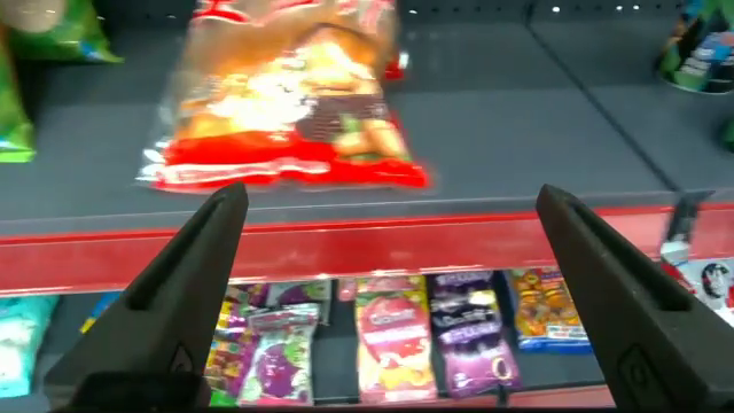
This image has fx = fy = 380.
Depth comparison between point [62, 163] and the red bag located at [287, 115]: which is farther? point [62, 163]
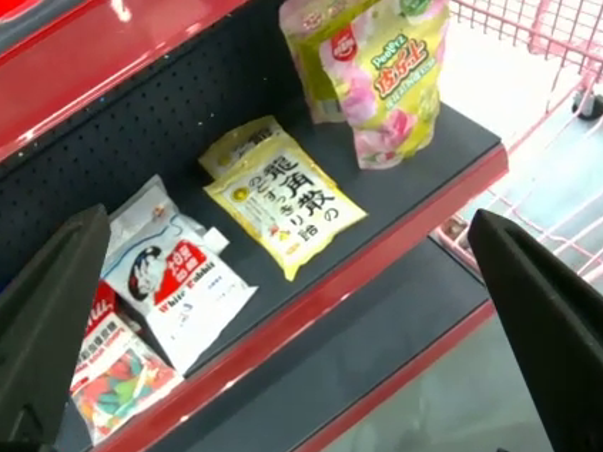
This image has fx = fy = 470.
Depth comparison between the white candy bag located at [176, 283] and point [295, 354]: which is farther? point [295, 354]
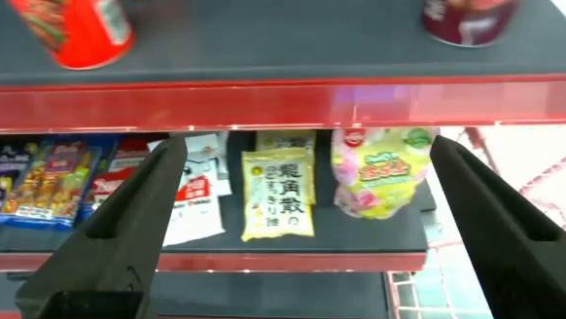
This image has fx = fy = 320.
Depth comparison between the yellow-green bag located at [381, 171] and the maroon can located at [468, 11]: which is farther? the yellow-green bag
